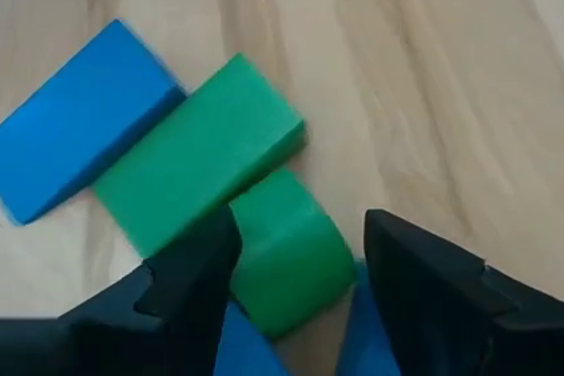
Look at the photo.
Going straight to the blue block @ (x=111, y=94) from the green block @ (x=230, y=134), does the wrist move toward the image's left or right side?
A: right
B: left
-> B
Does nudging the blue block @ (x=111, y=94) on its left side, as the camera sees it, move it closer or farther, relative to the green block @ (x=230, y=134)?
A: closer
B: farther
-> A
